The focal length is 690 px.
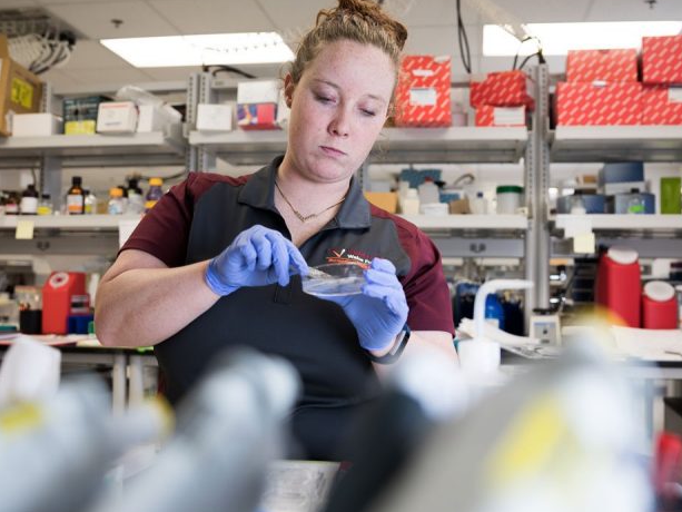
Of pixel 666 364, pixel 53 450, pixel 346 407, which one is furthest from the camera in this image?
pixel 666 364

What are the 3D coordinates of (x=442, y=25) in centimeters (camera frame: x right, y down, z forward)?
(74, -169, 510)

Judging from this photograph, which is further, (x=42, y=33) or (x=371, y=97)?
(x=42, y=33)

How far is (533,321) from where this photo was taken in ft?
9.69

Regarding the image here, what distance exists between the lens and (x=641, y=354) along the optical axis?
272cm

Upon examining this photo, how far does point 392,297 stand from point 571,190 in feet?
9.99

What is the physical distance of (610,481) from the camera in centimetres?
25

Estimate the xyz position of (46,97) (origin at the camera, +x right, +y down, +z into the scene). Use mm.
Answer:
(-1610, -866, 3723)

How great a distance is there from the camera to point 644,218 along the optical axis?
303 centimetres

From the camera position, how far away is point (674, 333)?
2.93 metres

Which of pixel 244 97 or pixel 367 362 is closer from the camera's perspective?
pixel 367 362

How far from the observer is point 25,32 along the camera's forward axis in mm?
5263

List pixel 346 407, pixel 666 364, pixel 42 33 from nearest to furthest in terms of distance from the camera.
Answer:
pixel 346 407
pixel 666 364
pixel 42 33

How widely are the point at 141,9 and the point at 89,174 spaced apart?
21.6 feet

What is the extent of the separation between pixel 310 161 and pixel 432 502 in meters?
1.21

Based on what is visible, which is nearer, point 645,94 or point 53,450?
point 53,450

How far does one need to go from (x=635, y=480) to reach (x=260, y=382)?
164 millimetres

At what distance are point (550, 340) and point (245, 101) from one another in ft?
5.70

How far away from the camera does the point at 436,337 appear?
4.67 ft

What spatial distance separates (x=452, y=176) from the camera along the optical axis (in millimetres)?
9665

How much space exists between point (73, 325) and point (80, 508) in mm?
3225

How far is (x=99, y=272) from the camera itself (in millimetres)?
3522

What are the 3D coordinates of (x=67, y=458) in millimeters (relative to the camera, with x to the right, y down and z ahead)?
(-121, 89, 298)
